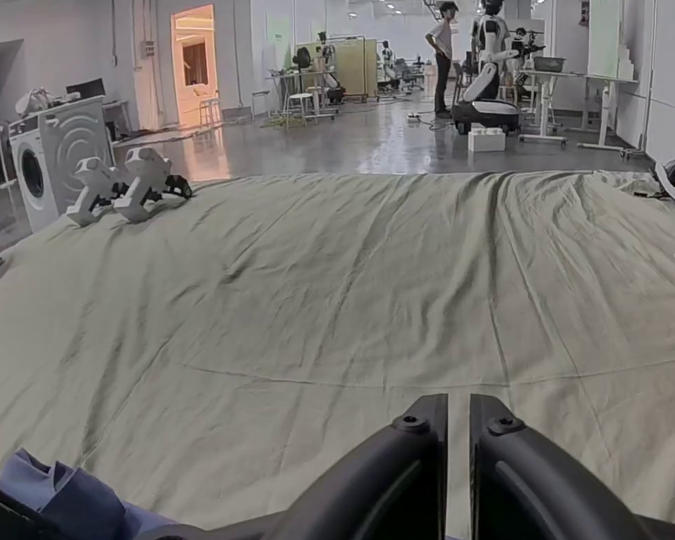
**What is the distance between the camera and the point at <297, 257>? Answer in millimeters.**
669 mm.

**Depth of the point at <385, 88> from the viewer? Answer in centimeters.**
648.3 cm.

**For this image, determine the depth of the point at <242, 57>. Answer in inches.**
252.5 in.

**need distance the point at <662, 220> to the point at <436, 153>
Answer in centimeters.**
302.7 cm.

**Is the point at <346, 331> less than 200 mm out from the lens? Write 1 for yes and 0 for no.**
0

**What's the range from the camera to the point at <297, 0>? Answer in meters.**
6.440 m.

